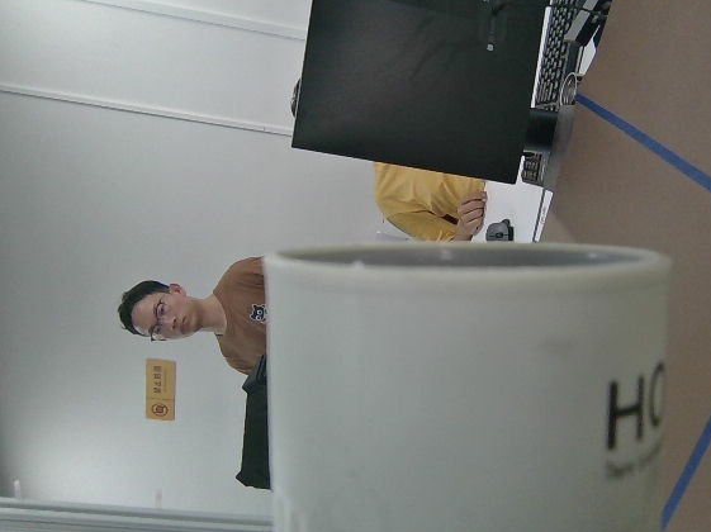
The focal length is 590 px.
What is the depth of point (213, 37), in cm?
247.4
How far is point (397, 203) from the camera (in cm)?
175.7
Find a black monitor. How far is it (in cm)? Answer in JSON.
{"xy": [421, 55], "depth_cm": 78.1}
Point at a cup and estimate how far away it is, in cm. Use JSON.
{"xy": [469, 390], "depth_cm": 10.3}
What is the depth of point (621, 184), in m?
0.594
